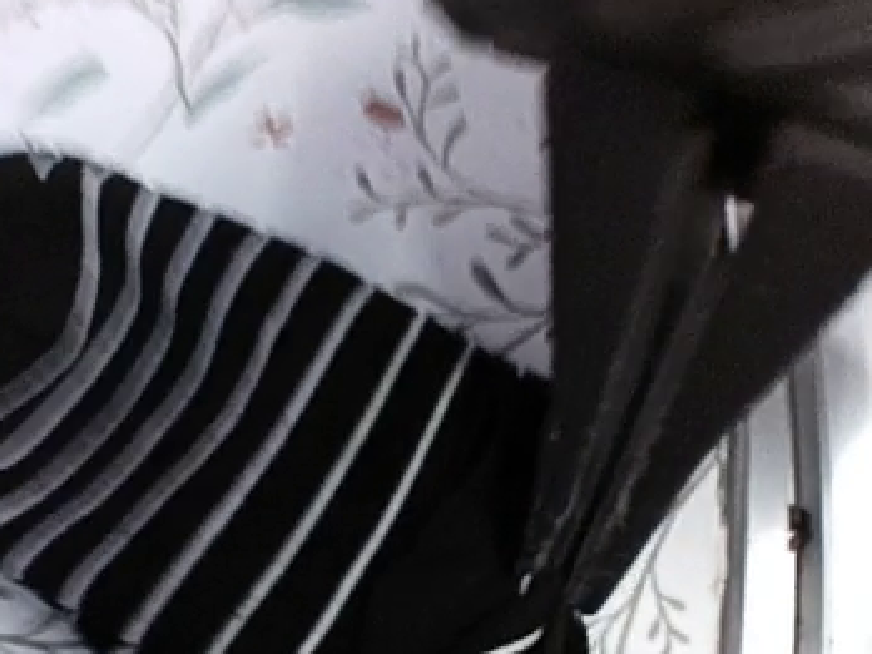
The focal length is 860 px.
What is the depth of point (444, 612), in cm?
13.2
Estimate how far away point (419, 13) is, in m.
0.199
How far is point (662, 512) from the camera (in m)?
0.113
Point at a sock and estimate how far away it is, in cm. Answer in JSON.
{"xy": [264, 477], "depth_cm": 14.7}
